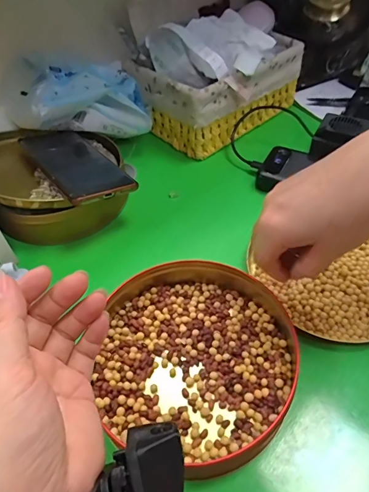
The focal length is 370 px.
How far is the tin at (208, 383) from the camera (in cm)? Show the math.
Edge pixels: (195, 260), (195, 480)
Real span ≈ 18.7 cm
Span in pixels = 480 - 260 = 220 px
Distance = focal length × real span / span in pixels = 370 × 18.7 / 220 = 31.4 cm
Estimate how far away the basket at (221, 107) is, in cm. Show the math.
Edge pixels: (134, 77), (304, 45)
Real span ≈ 25.7 cm
Span in pixels = √((304 - 134)² + (77 - 45)²) = 173 px
Distance = focal length × real span / span in pixels = 370 × 25.7 / 173 = 55.0 cm
